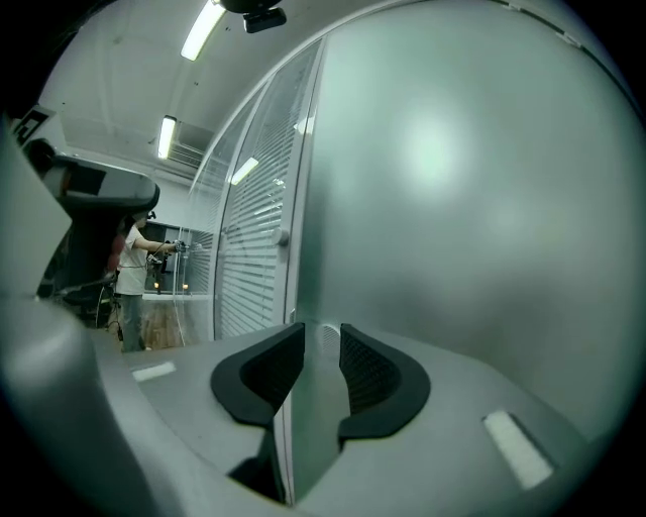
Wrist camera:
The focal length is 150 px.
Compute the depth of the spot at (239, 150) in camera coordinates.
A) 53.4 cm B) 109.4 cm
A
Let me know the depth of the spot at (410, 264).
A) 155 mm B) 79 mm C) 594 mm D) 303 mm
A
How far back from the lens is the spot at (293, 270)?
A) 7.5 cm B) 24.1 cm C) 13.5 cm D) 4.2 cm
B
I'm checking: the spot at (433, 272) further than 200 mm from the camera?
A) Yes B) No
B
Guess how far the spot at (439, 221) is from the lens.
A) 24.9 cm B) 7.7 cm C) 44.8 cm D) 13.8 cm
D
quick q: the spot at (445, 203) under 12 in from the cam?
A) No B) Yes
B
